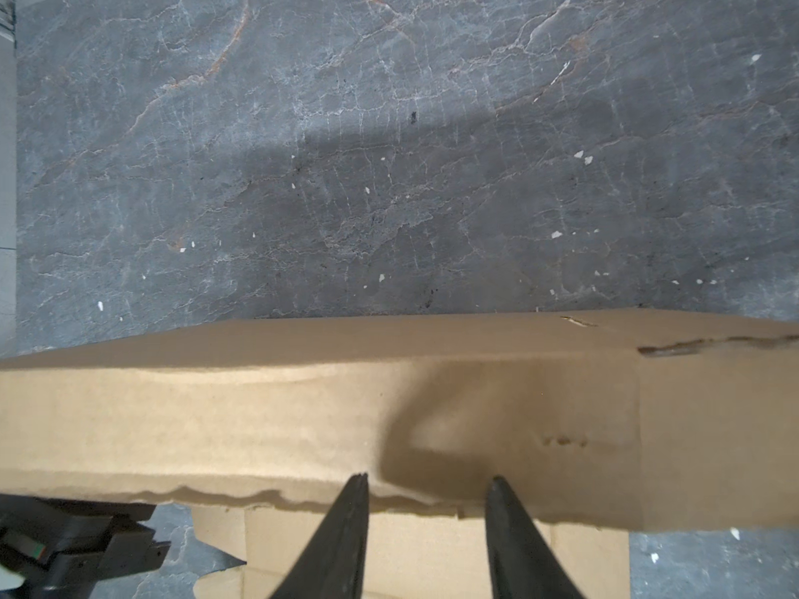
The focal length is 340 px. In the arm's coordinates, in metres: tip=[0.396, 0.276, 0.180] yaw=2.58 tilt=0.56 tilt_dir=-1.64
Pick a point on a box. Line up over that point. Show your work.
Box: at (429, 421)
Spot straight below the gripper: (428, 482)
Error right in the picture ≈ 0.000 m
Error up in the picture ≈ 0.017 m
Picture right, in the arm's axes = (cos(yaw), sin(yaw)) = (cos(2.58), sin(2.58)) = (-0.846, 0.533)
Picture up, in the arm's axes = (-sin(yaw), cos(yaw)) = (-0.533, -0.846)
Move = error right · picture right + error up · picture up = 0.000 · (-0.846, 0.533) + 0.017 · (-0.533, -0.846) = (-0.009, -0.014) m
Target = tip + move = (0.396, 0.276) + (-0.009, -0.014) = (0.387, 0.262) m
Distance to move = √((-0.009)² + (-0.014)²) = 0.017 m
Lined up already (within 0.02 m)? 0.017 < 0.02, so yes
